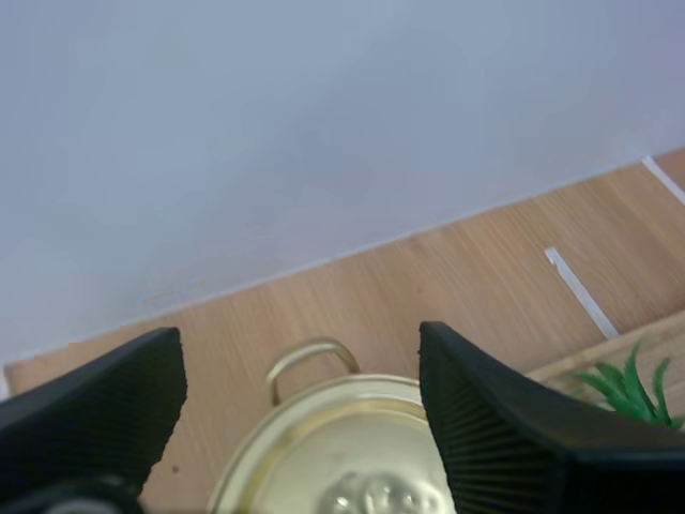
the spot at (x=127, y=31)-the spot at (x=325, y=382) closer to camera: the spot at (x=127, y=31)
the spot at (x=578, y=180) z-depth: 16.6 in
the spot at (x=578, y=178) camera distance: 16.5 in
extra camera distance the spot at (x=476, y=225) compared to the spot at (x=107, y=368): 12.0 in
